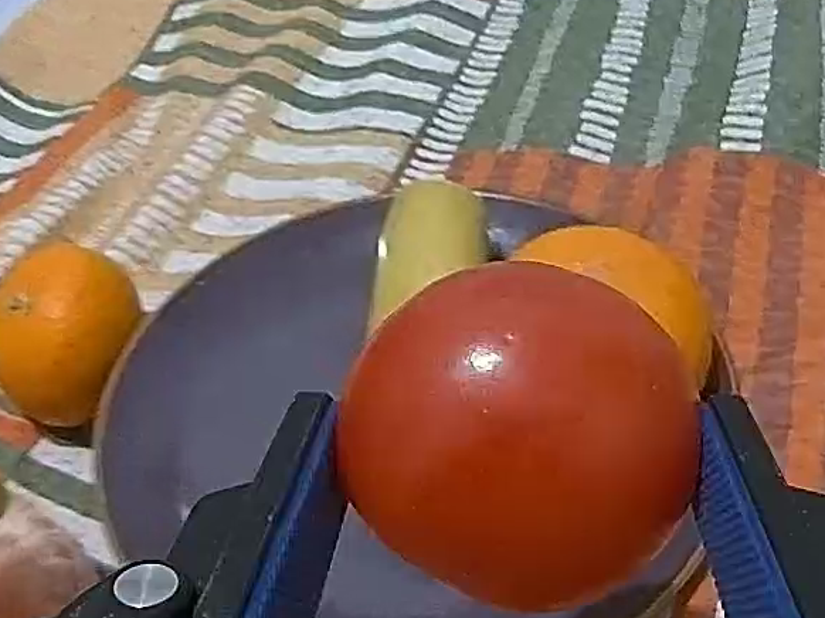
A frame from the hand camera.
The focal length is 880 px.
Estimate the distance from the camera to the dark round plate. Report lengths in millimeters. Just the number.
289

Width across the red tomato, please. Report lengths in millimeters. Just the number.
46

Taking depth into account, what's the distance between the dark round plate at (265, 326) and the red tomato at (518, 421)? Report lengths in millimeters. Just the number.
209

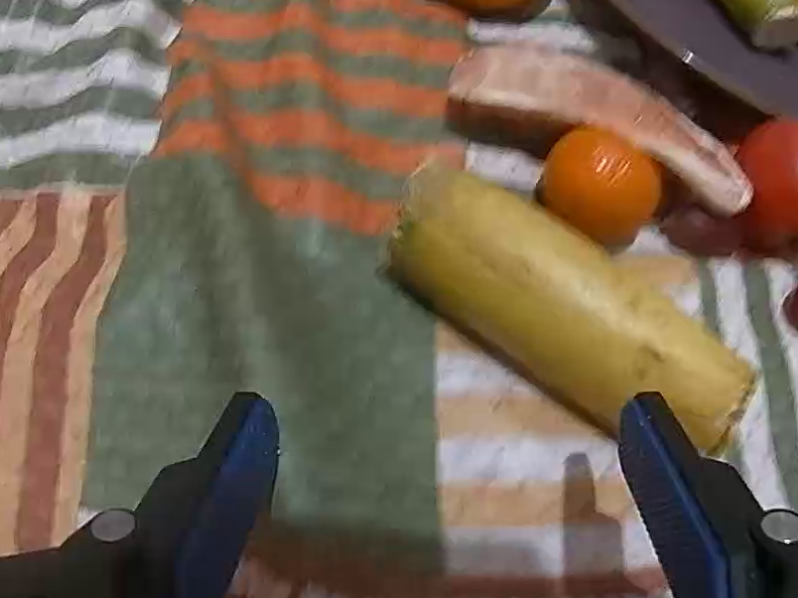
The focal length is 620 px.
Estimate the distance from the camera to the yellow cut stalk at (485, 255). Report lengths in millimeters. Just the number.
156

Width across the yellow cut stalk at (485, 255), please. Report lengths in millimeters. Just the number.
37

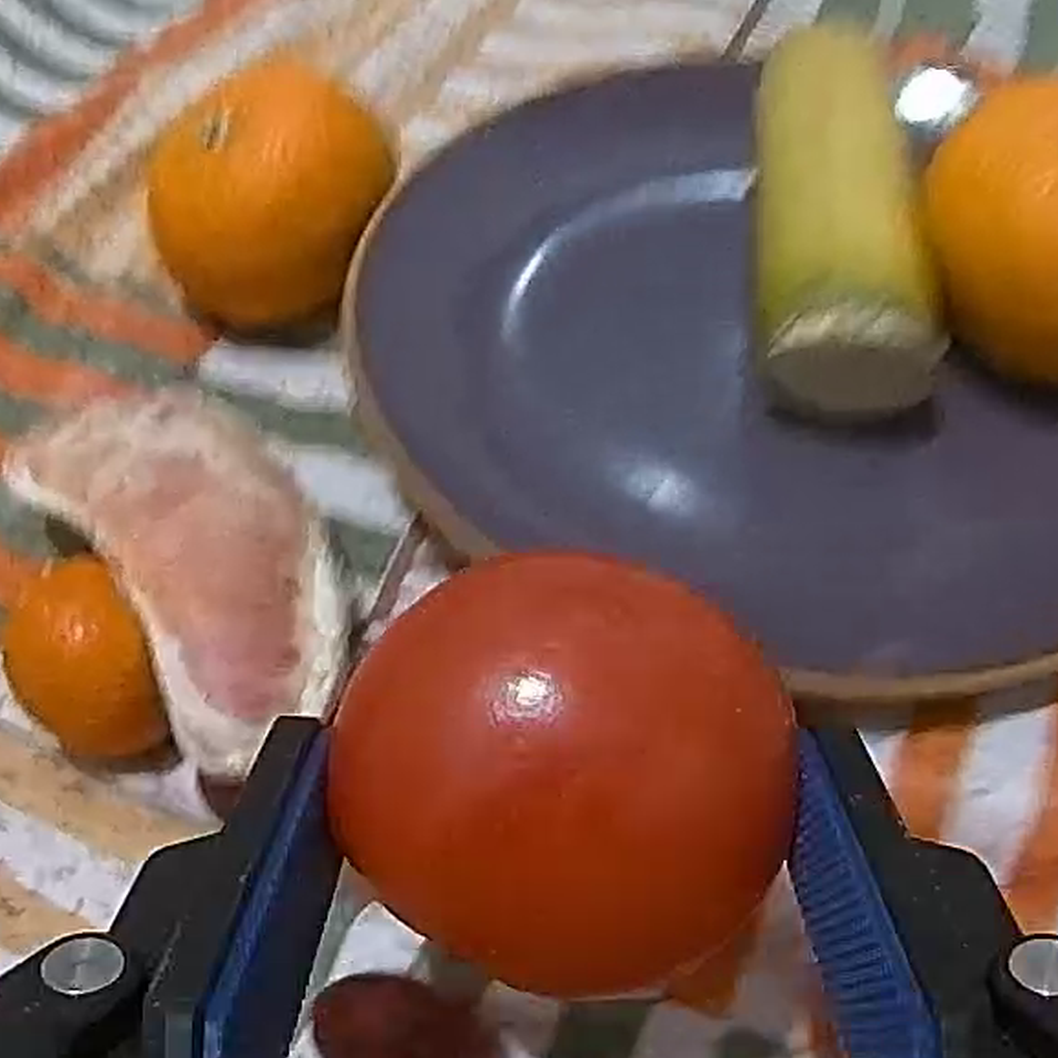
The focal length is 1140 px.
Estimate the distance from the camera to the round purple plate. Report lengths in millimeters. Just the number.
246

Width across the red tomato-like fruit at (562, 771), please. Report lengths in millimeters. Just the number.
45

